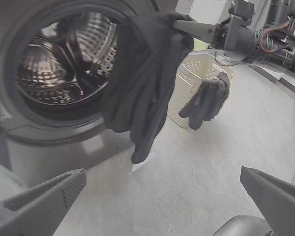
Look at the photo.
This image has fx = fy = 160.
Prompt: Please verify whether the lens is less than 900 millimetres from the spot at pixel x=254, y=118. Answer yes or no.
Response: no

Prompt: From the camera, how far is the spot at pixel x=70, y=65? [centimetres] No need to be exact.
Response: about 62 centimetres

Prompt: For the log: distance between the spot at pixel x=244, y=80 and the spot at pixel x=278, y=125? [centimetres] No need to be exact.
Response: about 73 centimetres

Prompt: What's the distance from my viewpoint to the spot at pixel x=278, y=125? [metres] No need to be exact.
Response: about 1.25 metres

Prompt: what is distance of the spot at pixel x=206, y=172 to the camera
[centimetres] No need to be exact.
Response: about 80 centimetres

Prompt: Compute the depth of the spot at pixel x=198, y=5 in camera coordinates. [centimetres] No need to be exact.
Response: about 128 centimetres

